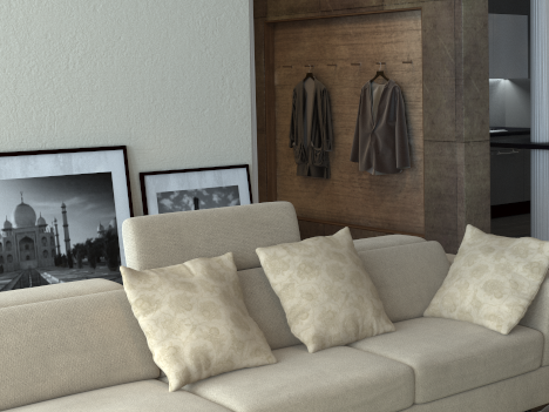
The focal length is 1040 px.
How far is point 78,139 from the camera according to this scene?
5.52m

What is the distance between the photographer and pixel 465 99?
716 centimetres

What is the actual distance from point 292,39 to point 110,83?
3.51 m

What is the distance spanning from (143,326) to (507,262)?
1.65 meters

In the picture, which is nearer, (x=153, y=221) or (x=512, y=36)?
(x=153, y=221)

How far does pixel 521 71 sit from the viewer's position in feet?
37.5

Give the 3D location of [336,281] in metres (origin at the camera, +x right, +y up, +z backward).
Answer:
(0.25, -0.31, -4.30)

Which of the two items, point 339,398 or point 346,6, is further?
point 346,6

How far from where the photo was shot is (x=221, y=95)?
6.00 meters

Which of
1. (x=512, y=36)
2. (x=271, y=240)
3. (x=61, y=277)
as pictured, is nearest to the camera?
(x=271, y=240)

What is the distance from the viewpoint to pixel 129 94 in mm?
5662

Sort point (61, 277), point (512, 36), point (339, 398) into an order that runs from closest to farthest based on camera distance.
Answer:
point (339, 398) → point (61, 277) → point (512, 36)

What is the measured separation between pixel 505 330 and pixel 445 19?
3.41 metres

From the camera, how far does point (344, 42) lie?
831 cm

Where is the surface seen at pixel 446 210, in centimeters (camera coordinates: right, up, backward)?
(123, -4, -739)

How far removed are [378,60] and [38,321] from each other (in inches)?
188

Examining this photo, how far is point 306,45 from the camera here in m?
8.71

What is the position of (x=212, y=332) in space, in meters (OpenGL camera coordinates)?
(-0.22, -0.46, -3.88)

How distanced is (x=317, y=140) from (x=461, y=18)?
1928 millimetres

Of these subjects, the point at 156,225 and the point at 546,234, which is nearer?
the point at 156,225

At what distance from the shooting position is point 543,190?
8386 mm

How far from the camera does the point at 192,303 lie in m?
3.92

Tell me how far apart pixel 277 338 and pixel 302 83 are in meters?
4.71
